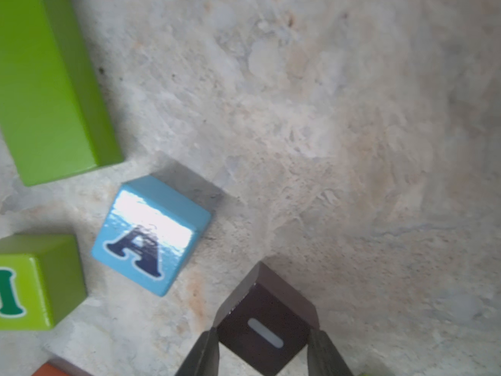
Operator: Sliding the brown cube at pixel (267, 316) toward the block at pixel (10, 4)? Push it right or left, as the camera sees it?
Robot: left
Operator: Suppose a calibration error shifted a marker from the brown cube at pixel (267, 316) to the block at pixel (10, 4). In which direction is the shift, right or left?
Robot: left
